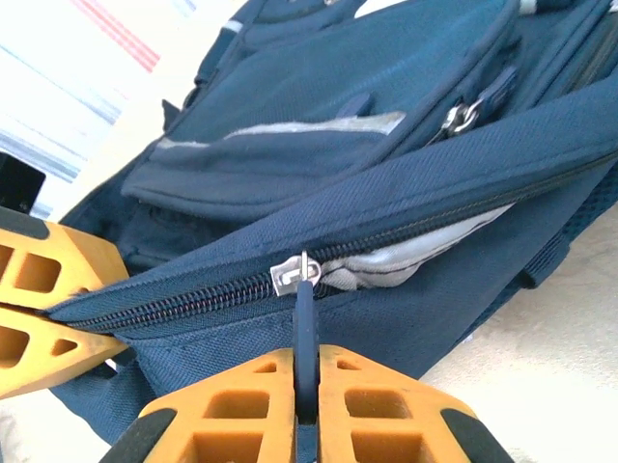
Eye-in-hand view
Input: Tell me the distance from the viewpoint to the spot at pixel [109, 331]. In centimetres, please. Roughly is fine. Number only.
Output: 11
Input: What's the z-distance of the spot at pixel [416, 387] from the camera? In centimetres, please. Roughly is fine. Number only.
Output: 7
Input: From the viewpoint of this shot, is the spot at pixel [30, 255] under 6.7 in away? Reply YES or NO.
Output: YES
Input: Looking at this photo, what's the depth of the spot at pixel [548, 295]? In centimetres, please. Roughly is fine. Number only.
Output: 18
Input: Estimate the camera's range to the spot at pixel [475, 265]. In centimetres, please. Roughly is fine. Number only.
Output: 13
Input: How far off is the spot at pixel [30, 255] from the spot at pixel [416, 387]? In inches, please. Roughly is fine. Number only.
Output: 4
